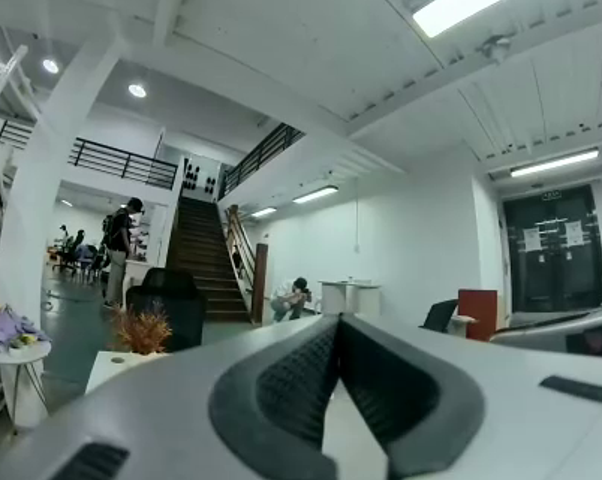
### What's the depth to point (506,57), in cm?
Around 83.5 centimeters.

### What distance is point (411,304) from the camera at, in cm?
Depth: 274.6 centimeters.

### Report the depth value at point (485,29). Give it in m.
It's roughly 0.822 meters from the lens.

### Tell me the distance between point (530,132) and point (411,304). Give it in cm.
273.5 centimeters

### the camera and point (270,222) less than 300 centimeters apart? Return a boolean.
false

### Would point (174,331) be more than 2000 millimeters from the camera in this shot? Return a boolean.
false

